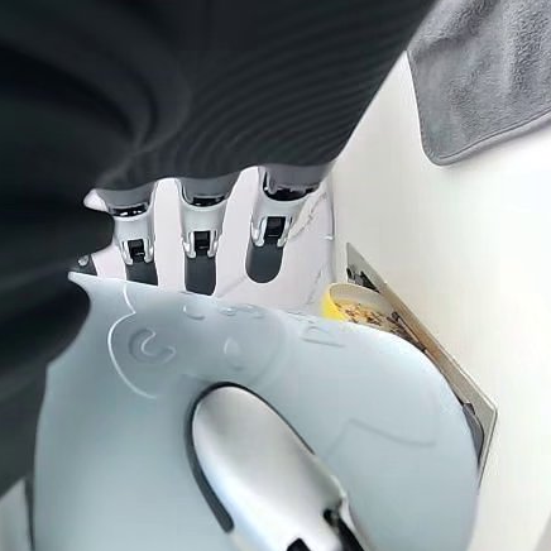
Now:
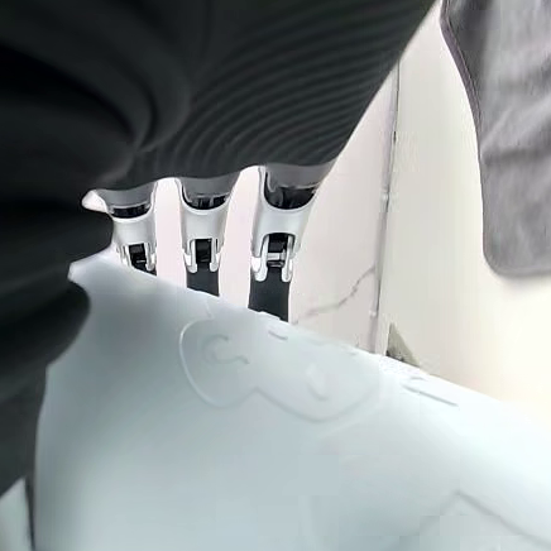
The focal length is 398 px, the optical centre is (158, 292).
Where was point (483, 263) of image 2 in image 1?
[424, 160]
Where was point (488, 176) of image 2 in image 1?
[419, 73]
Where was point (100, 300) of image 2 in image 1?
hidden
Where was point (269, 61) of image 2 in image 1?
on the gripper
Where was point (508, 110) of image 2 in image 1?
hidden
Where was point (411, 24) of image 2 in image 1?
on the gripper
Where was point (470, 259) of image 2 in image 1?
[412, 160]
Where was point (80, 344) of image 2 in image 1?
hidden
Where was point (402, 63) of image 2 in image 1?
out of view
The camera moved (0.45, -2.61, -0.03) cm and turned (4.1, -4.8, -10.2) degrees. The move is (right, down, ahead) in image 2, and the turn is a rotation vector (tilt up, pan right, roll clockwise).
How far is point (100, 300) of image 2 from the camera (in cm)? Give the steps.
In image 1: hidden, so can't triangulate
Depth ~ 11.0 cm
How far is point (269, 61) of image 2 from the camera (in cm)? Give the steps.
In image 1: it moves with the camera, so can't triangulate
Depth ~ 7.0 cm
